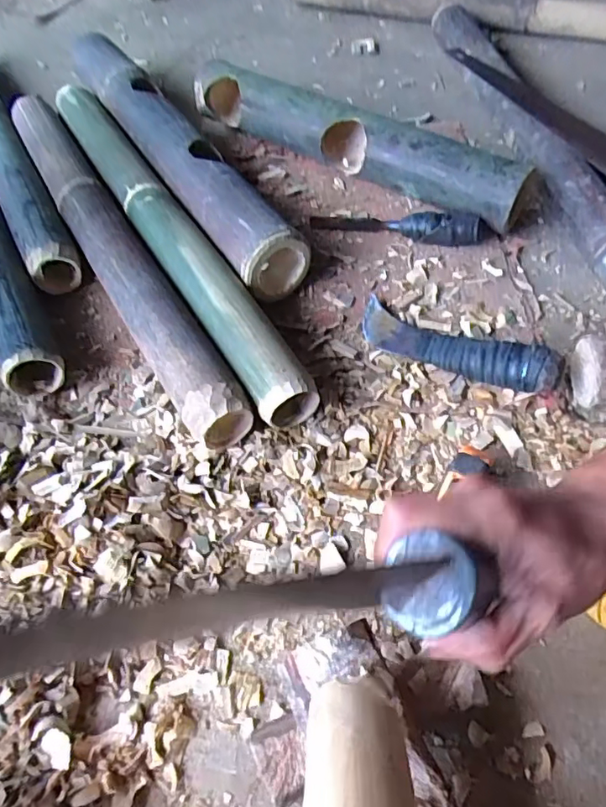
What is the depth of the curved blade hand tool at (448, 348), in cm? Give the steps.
Edge pixels: (362, 320), (560, 378)
Real span across the line of sight ≈ 20.8 cm
Span in the image = √((560 - 362)² + (378 - 320)²) = 206 px
Focal length ≈ 550 px
Distance from the camera = focal length × real span / span in the image = 550 × 20.8 / 206 = 55.5 cm
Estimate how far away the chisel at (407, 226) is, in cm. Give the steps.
Edge pixels: (309, 222), (493, 231)
Real span across the line of sight ≈ 22.0 cm
Span in the image = √((493 - 309)² + (231 - 222)²) = 184 px
Distance from the camera = focal length × real span / span in the image = 550 × 22.0 / 184 = 65.8 cm
